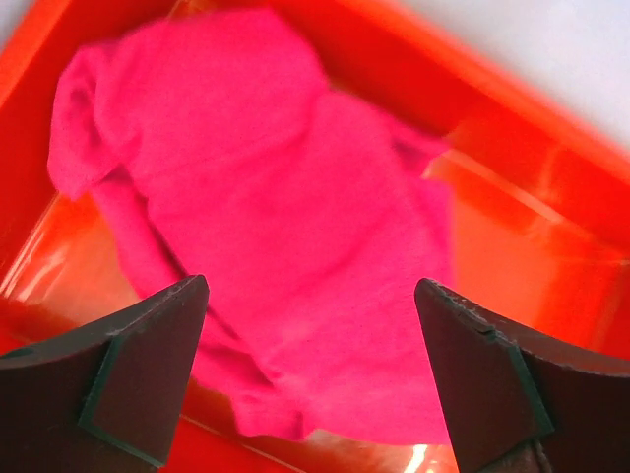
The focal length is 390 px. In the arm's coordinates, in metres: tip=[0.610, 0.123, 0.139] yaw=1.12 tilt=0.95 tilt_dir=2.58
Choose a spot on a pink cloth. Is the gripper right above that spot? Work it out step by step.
Pink cloth: at (246, 174)
Where the gripper would land: (292, 283)
Offset right in the image ~ -0.028 m
Offset up in the image ~ 0.061 m
Image right, in the arm's axes = (cos(yaw), sin(yaw)) = (cos(1.12), sin(1.12)) = (0.436, 0.900)
Image up, in the arm's axes = (-sin(yaw), cos(yaw)) = (-0.900, 0.436)
Move = offset right * image right + offset up * image up = -0.028 * (0.436, 0.900) + 0.061 * (-0.900, 0.436) = (-0.067, 0.001) m
Goal = tip + move = (0.610, 0.123) + (-0.067, 0.001) = (0.543, 0.124) m
Distance to move = sqrt((-0.067)**2 + 0.001**2) = 0.067 m
Lined up (within 0.02 m)? 0.067 >= 0.02, so no
